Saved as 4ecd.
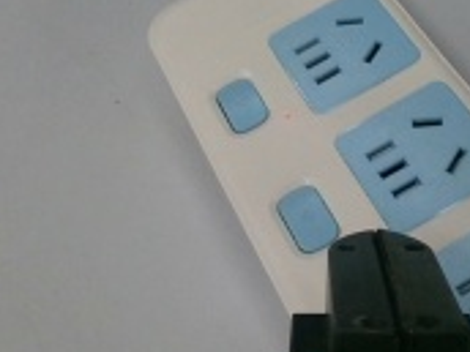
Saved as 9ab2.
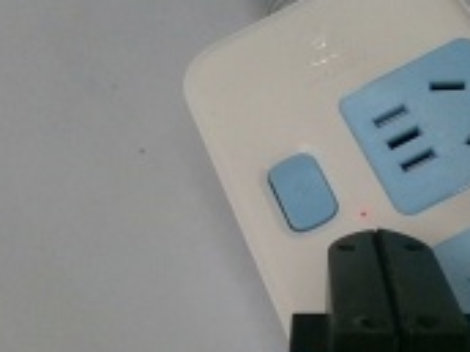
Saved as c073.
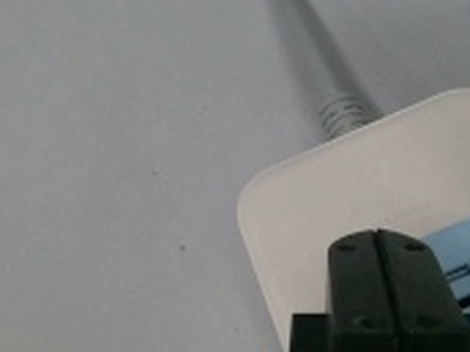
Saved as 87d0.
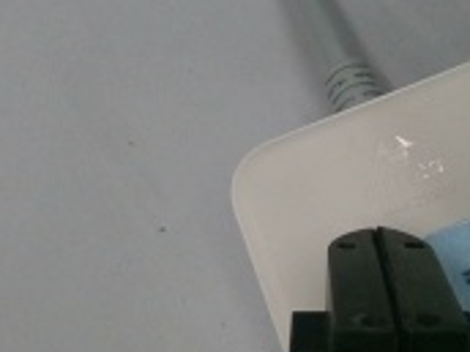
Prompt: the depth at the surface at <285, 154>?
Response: Roughly 4.9in from the viewpoint.

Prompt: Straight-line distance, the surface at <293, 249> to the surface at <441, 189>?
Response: Approximately 1.2in.

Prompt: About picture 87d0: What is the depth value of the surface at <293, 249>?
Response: The camera is 4.5in from the surface at <293, 249>.

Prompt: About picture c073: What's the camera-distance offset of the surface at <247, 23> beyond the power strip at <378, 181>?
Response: It's 2.5in farther away.

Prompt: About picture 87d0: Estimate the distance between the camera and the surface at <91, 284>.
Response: 5.9in, roughly.

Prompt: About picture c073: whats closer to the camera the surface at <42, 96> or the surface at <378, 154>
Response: The surface at <378, 154> is closest.

